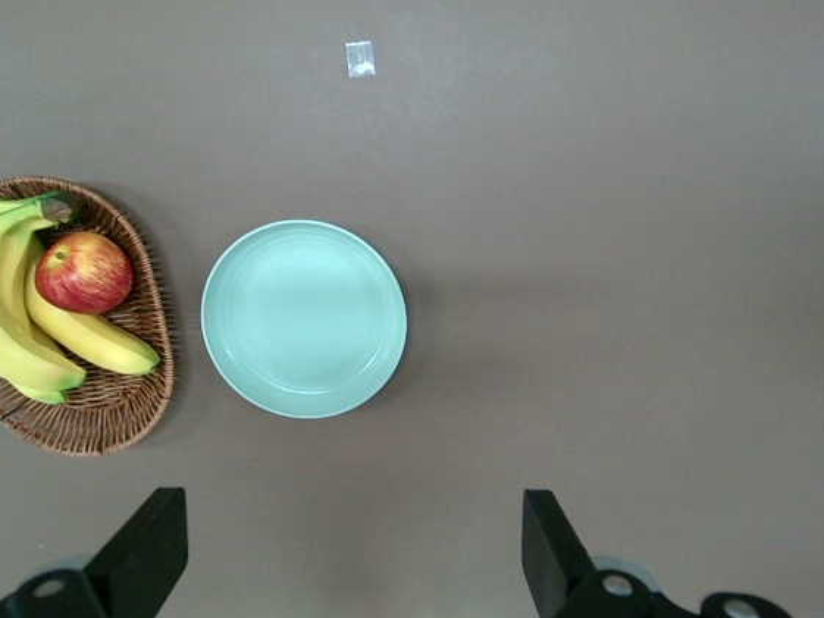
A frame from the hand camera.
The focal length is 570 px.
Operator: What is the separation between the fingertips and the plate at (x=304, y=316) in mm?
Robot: 409 millimeters
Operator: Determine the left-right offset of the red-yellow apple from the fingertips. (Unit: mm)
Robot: left 258 millimeters
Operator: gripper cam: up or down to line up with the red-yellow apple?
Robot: up
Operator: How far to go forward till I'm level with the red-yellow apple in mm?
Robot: 334 millimeters
